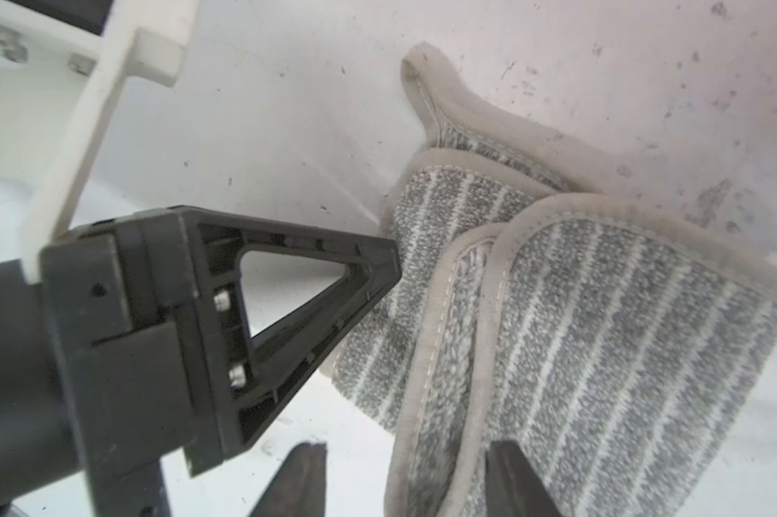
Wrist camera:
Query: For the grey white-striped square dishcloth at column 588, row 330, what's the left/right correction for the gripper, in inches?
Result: It's 2.3 inches right.
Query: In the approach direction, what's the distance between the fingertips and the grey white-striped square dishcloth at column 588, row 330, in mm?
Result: Still 59 millimeters.
